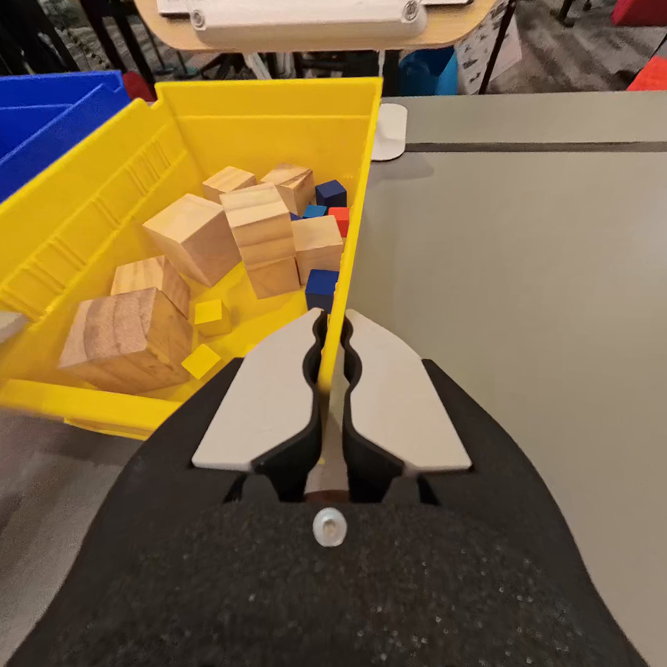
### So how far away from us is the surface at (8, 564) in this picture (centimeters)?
16 cm

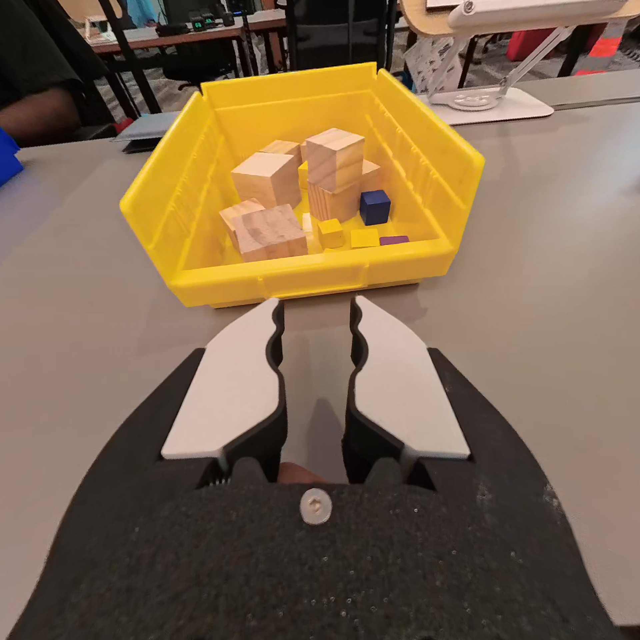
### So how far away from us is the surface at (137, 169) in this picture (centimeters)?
43 cm

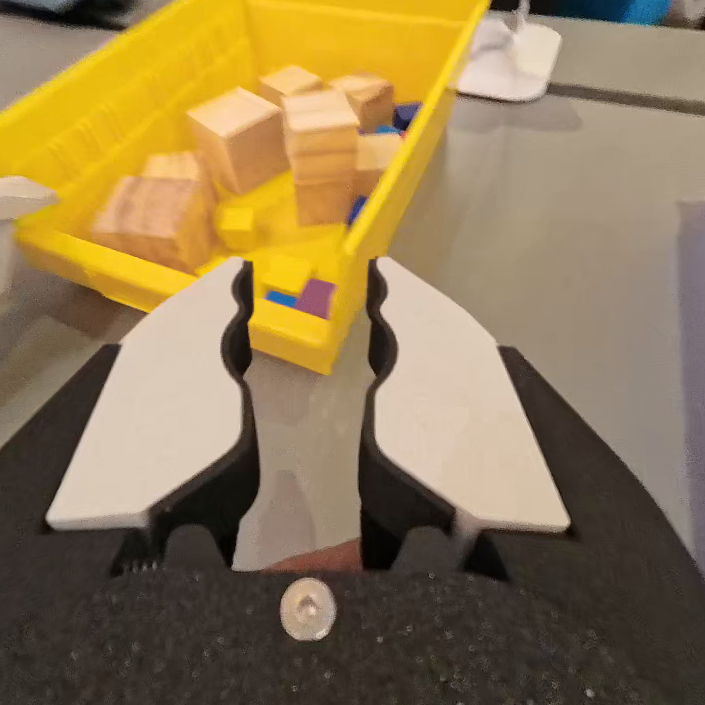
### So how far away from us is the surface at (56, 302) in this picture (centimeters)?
28 cm

